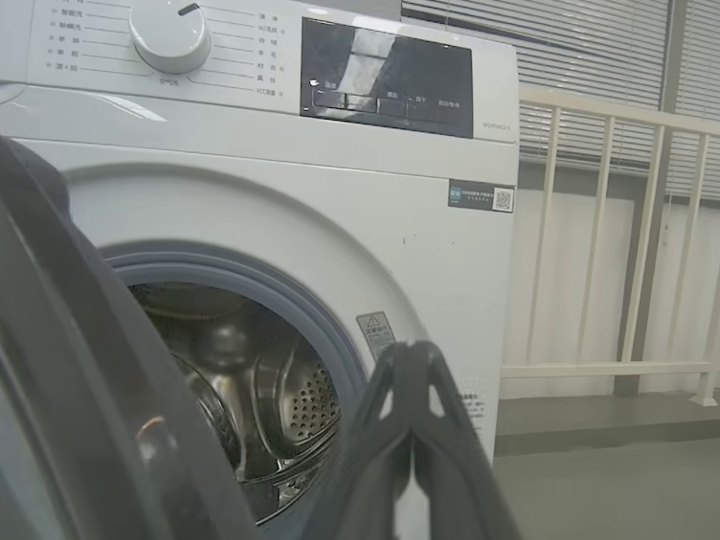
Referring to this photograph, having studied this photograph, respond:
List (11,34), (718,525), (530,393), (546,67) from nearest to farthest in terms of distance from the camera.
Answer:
(11,34)
(718,525)
(546,67)
(530,393)

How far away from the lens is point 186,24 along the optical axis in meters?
0.345

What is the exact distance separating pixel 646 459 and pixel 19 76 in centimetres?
148.2

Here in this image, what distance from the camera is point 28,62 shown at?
1.142ft

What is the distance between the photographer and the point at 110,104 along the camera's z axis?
1.171 feet

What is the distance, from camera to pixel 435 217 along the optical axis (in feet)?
1.325

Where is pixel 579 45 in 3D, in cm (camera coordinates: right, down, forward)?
(56.9, -58.7, 116.9)

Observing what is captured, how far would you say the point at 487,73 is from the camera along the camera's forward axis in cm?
40.2

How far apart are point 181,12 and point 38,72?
106 mm

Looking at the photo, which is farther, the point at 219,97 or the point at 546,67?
the point at 546,67

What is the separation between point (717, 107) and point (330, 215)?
4.405ft

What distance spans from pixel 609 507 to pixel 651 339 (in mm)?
592

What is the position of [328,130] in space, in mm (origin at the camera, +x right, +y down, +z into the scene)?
(-24, -110, 381)

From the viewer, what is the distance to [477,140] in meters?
0.400

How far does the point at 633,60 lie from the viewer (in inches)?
46.43

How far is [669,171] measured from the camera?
4.032ft

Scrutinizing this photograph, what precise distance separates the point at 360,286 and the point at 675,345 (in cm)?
139.4

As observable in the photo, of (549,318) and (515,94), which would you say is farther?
(549,318)

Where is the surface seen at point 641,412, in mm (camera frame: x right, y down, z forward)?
(869, 444, 1367)

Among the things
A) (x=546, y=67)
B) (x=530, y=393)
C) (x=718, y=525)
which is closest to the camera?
(x=718, y=525)

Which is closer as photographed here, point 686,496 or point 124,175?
point 124,175

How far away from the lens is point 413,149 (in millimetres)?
393

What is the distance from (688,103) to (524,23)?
505mm
